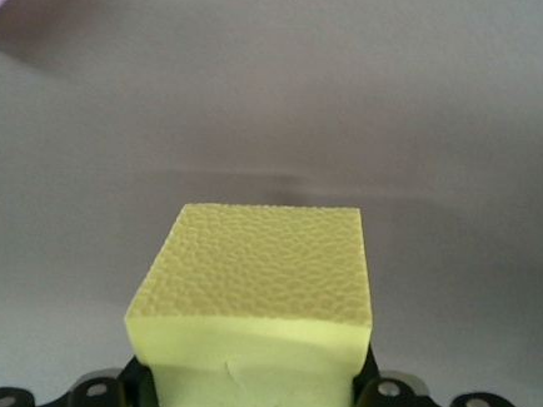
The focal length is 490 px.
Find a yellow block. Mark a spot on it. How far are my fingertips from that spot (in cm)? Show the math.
Where the fingertips would meet: at (260, 362), depth: about 16.4 cm
Yellow block: at (249, 318), depth: about 11.5 cm
Ahead = object depth - fingertip depth = 11.5 - 16.4 = -4.9 cm
Right of the fingertips: about 0.1 cm
Down from the fingertips: about -2.9 cm
Total distance = sqrt(ahead^2 + right^2 + down^2) = sqrt((-4.9)^2 + 0.1^2 + (-2.9)^2) = 5.7 cm
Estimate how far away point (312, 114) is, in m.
0.204
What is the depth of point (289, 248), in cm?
14.2
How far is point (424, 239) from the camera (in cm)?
22.2
